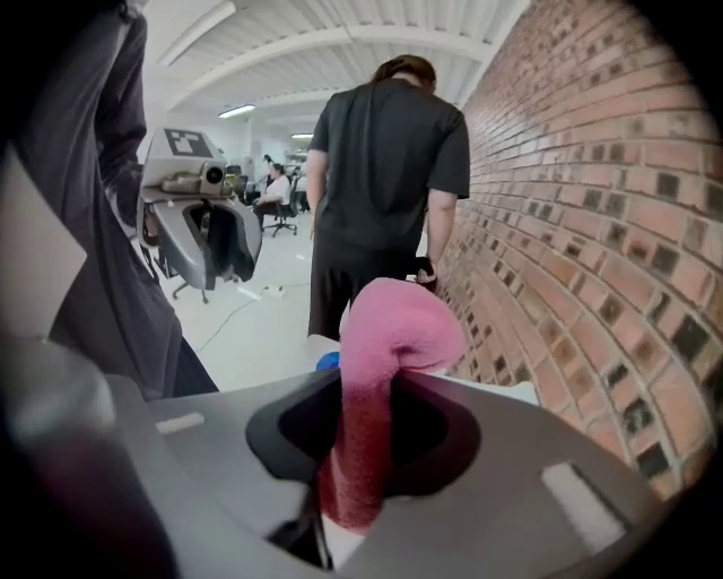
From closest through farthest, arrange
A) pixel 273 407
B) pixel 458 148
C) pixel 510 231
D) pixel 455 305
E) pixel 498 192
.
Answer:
1. pixel 273 407
2. pixel 458 148
3. pixel 510 231
4. pixel 498 192
5. pixel 455 305

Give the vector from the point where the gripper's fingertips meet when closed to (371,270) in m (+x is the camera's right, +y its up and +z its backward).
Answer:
(0.026, 0.098, -0.472)

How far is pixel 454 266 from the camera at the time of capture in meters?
1.02

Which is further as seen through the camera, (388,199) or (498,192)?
(498,192)

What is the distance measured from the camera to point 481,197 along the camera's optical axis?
80.4 cm

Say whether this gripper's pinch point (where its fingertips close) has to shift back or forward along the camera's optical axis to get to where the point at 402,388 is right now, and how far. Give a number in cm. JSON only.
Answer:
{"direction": "back", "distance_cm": 2.4}

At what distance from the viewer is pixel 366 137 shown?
36.0 cm

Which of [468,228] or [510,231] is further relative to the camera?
[468,228]

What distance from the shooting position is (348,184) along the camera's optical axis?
1.463 ft

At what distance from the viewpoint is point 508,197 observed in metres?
0.54

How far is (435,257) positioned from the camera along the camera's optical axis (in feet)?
1.90

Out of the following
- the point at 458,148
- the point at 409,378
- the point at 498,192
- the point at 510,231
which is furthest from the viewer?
the point at 498,192

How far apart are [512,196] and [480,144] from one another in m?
0.78

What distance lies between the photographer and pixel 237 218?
14.3 cm

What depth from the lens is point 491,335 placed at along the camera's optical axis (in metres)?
0.48

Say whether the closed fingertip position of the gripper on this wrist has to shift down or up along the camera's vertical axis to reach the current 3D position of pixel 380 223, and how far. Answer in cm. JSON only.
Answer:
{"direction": "up", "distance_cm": 23.4}

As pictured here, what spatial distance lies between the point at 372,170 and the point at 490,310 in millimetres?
602

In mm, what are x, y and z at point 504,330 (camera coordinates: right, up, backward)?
(425, -144, -430)

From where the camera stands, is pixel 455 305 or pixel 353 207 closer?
pixel 353 207

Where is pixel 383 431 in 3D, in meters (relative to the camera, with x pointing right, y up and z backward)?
(0.011, -0.089, -0.084)

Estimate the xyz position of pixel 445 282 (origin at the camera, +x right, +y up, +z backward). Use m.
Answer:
(0.549, 0.012, -1.109)

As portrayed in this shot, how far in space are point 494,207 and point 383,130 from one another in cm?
63.7

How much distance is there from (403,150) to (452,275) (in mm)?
844

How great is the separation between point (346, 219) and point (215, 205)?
0.40 metres

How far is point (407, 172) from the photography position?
0.40 metres

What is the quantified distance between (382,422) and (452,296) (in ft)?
3.20

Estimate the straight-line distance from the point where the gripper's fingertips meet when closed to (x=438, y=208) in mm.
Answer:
507
